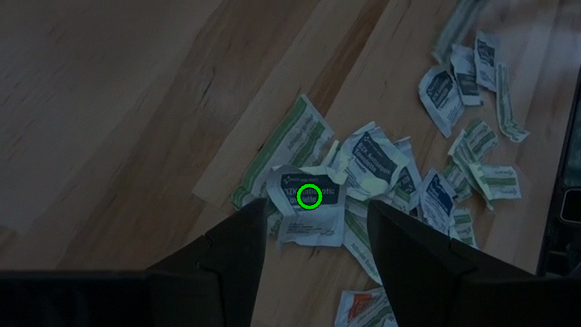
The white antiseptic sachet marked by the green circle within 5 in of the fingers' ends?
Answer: yes
